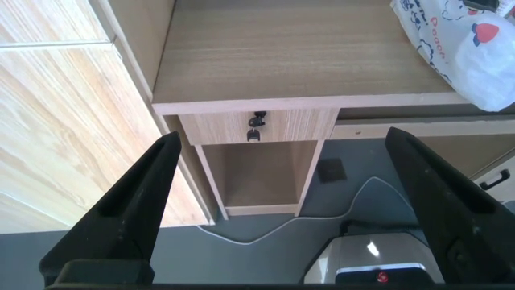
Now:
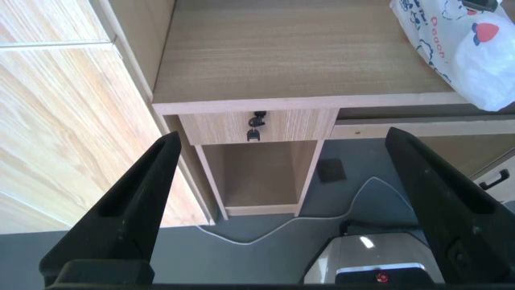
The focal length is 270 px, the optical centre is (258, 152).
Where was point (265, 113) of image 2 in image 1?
[265, 114]
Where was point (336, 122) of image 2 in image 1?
[337, 122]
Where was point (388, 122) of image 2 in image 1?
[388, 122]
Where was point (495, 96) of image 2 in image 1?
[496, 96]
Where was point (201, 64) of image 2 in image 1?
[201, 64]
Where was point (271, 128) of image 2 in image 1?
[271, 128]
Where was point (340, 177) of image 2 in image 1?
[341, 177]
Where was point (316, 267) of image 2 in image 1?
[316, 267]
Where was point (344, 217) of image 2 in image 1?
[344, 217]
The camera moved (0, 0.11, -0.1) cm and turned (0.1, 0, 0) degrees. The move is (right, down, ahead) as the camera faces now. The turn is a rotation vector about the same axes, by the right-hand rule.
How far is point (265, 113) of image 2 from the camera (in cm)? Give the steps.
Same point in image 1: (265, 114)
Lens distortion: small
Corrected for the turn = (265, 114) rotated by (-0.1, 0, 0) degrees = (265, 114)
Shift in y = 114 - 113 = 1 px, too small to triangulate
Estimated depth ≈ 47.7 cm
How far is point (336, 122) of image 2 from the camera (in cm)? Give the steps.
Same point in image 1: (337, 122)
Lens distortion: small
Corrected for the turn = (337, 122) rotated by (-0.1, 0, 0) degrees = (337, 122)
Shift in x = 337 - 336 = 1 px, too small to triangulate
Estimated depth ≈ 53.6 cm
